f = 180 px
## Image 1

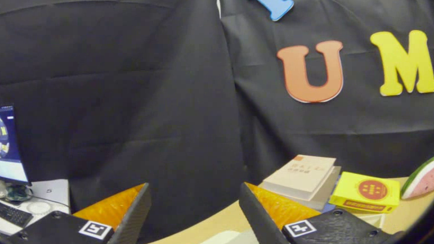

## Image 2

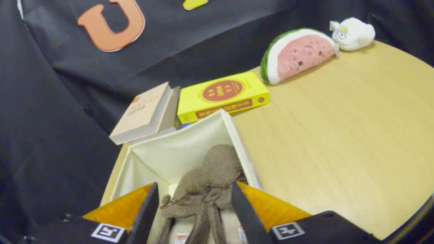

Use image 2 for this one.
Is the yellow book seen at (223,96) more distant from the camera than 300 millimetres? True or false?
true
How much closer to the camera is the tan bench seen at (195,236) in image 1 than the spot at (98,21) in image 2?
155 millimetres
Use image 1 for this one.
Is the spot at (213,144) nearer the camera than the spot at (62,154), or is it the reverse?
the spot at (62,154)
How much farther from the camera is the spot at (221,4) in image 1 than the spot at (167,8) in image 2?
348 millimetres
